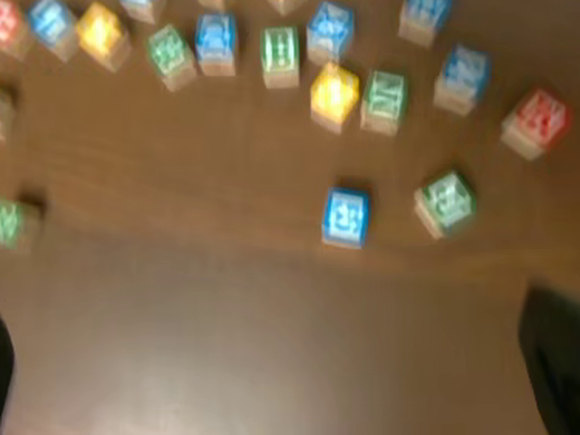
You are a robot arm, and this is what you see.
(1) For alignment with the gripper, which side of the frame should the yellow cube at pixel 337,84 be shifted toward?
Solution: left
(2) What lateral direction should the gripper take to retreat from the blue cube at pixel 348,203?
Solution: left
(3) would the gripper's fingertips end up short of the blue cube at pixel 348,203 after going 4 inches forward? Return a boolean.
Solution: True
